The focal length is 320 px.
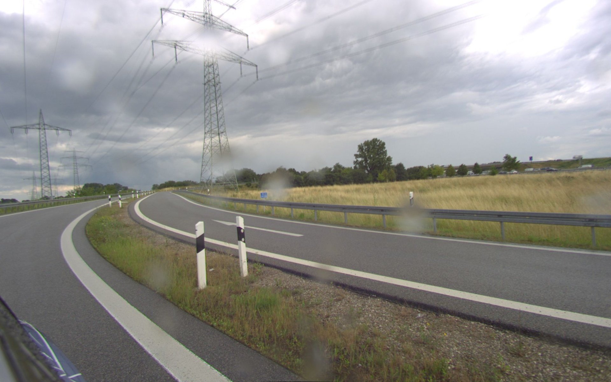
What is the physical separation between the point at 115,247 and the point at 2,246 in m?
4.38

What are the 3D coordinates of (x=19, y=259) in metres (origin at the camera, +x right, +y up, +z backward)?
(-6.79, -1.64, -7.68)

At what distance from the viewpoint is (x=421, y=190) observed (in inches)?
1399

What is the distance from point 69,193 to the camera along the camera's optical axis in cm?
6275

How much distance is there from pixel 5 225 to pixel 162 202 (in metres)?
19.6

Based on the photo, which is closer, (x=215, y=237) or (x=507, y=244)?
(x=507, y=244)

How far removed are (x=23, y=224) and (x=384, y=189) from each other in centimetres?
3557

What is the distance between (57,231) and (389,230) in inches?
549

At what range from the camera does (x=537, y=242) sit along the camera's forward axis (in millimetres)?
9005

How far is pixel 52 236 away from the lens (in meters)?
12.2

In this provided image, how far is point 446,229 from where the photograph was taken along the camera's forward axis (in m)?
10.9

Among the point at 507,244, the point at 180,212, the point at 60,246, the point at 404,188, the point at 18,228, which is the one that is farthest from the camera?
the point at 404,188

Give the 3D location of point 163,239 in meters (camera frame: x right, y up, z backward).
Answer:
(-4.40, -1.53, -10.17)

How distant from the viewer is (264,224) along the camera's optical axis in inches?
530

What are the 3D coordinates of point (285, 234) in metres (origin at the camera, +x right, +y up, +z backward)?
(-0.51, -1.45, -10.62)

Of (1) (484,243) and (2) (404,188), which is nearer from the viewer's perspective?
(1) (484,243)

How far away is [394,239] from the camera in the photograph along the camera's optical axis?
30.6 feet

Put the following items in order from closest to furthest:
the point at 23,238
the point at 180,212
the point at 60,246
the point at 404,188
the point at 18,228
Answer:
the point at 60,246 → the point at 23,238 → the point at 18,228 → the point at 180,212 → the point at 404,188

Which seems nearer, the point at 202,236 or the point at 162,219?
the point at 202,236

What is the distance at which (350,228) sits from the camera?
1233 centimetres

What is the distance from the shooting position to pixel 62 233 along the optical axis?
12.9m

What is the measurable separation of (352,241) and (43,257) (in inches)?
314

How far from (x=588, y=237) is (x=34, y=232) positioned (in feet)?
67.2
